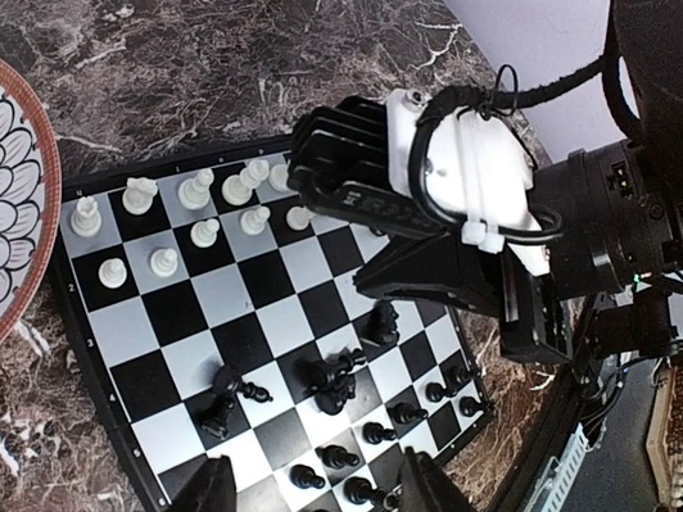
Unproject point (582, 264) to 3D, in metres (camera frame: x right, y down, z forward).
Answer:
(0.091, 0.004, 0.150)

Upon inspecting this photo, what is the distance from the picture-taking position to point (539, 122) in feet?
2.034

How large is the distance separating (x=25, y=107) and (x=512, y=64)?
2.066ft

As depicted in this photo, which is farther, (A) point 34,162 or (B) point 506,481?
(B) point 506,481

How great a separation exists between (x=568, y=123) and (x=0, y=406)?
73.2 centimetres

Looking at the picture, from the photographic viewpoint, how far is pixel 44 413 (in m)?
0.193

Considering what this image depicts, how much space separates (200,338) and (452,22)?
1.756 feet

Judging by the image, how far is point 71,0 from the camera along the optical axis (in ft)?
0.826

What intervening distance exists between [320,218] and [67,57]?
218mm

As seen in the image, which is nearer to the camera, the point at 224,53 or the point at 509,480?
the point at 224,53

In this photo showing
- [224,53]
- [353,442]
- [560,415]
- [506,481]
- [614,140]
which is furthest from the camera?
[614,140]

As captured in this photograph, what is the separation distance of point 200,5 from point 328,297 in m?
0.263

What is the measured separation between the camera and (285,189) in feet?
0.967

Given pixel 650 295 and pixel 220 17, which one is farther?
pixel 650 295

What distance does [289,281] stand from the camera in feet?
0.928

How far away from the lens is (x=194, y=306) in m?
0.244

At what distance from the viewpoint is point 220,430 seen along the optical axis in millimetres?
222

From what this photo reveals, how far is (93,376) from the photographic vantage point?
202 mm

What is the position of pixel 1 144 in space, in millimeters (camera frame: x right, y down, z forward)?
(-196, -64, 197)

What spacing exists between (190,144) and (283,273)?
0.110 metres

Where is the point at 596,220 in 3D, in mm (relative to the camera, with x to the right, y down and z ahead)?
(93, -12, 142)

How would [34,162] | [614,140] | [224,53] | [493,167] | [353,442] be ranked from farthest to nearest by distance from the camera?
[614,140]
[224,53]
[353,442]
[34,162]
[493,167]

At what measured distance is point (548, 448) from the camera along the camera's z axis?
0.429 meters
